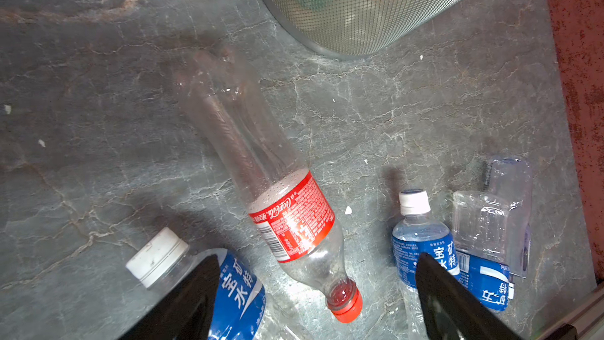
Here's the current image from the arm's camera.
<question>Hey, is the red-label bottle located at (291, 217) within 6 in of your fingertips right now? Answer yes or no.</question>
<answer>yes</answer>
